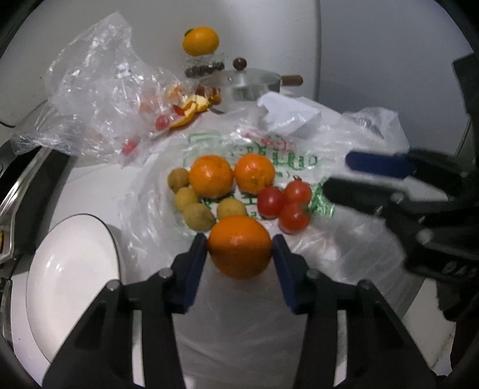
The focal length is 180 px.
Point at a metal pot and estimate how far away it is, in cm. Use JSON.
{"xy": [230, 88], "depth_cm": 29.1}
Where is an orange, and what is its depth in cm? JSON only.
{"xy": [240, 246], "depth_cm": 10.5}
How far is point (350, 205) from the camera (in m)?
0.092
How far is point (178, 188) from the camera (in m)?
0.180
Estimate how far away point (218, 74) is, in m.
0.335
